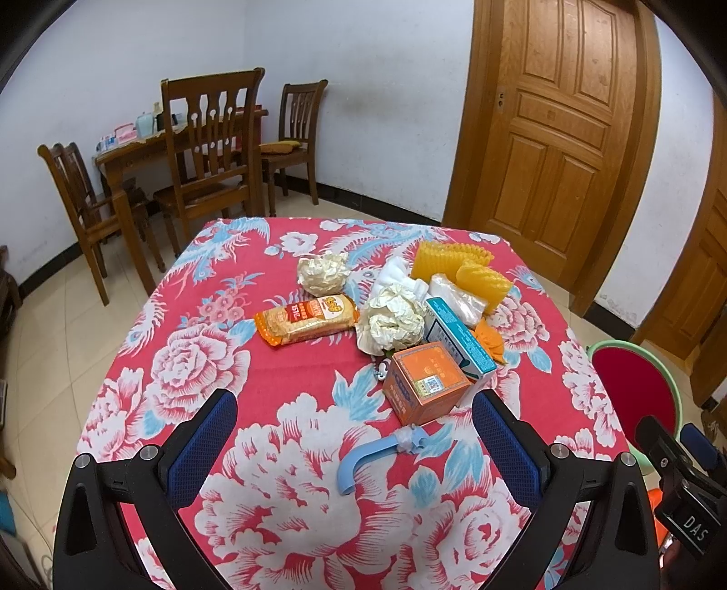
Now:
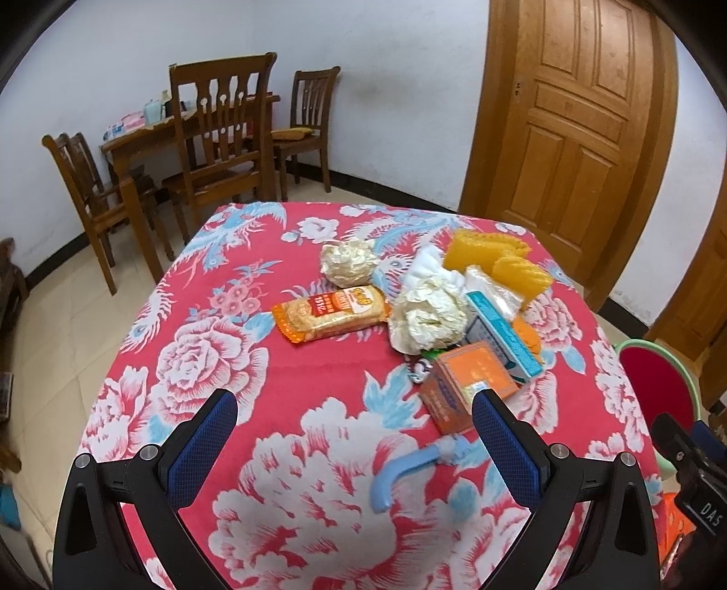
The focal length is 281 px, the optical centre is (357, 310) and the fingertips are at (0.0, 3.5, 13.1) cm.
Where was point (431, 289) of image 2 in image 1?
[391, 296]
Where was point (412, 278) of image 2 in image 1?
[378, 287]
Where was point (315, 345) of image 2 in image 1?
[291, 348]
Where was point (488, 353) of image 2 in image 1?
[441, 352]
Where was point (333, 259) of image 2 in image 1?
[308, 271]
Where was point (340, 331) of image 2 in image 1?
[313, 335]
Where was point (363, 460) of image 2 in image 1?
[331, 448]
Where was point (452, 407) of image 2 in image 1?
[407, 399]
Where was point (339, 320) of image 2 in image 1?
[312, 325]
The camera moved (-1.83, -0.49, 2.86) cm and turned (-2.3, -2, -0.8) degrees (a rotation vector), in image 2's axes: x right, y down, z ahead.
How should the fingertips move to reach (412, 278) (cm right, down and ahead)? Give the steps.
Match in image 1: (378, 287)
Lens distortion: small
With the camera's turn undone = (378, 287) rotated by (2.3, 2, 0.8) degrees = (388, 276)
Parallax in x = 388 - 412 = -24 px
Pixels from centre = 388 - 357 = 31 px
Depth = (focal length * move right - pixels from centre * move ahead) / parallax = (281 * (-1.83) - 31 * 2.86) / (-24) = (-514.23 - 88.66) / (-24) = -602.89 / (-24) = 25.1 cm
Right of the camera = (x - centre x) * depth / focal length = (412 - 357) * 25.1 / 281 = 4.9 cm
Down from the camera = (y - centre y) * depth / focal length = (278 - 310) * 25.1 / 281 = -2.9 cm
From the fingertips = (right, down, depth) - fingertips = (4.9, -2.9, 25.1) - (0.0, 3.5, 13.1) = (4.9, -6.4, 12.0) cm
If I closed now, would that point be between the fingertips? no
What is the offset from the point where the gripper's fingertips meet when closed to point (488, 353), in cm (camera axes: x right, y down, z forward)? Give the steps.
Match in image 1: (441, 352)
Lens distortion: too large to triangulate
Depth: about 17.5 cm
Right of the camera: about 8.9 cm
Down from the camera: about 2.9 cm
From the fingertips = (right, down, depth) - fingertips = (8.9, 2.9, 17.5) - (0.0, 3.5, 13.1) = (8.9, -0.6, 4.4) cm
If I closed now, would that point be between the fingertips? no
